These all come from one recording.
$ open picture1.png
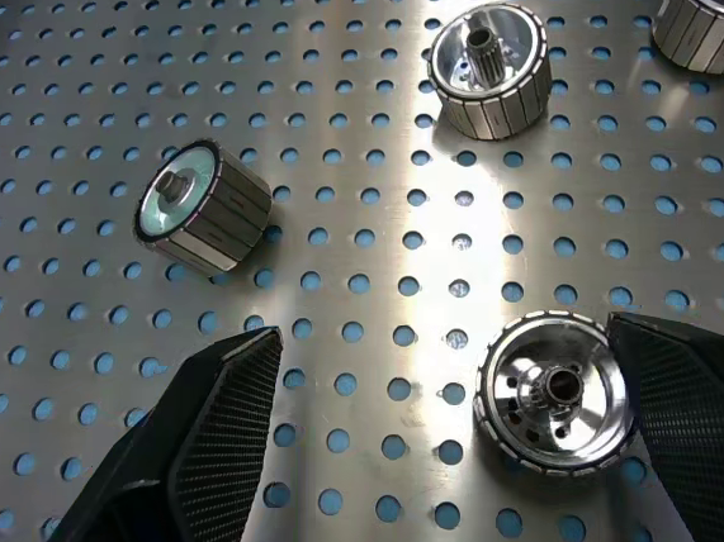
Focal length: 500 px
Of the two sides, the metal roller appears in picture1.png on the left.
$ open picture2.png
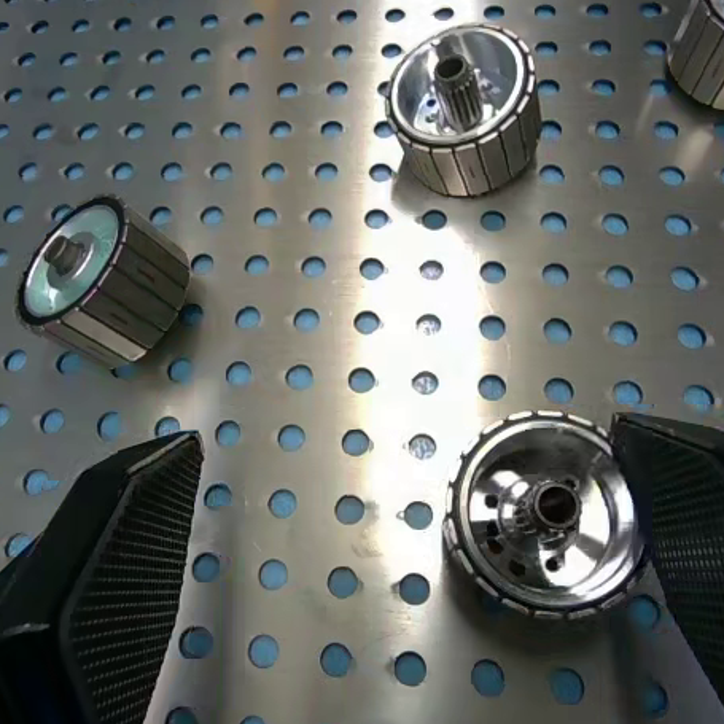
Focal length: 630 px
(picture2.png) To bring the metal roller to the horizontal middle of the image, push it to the right.
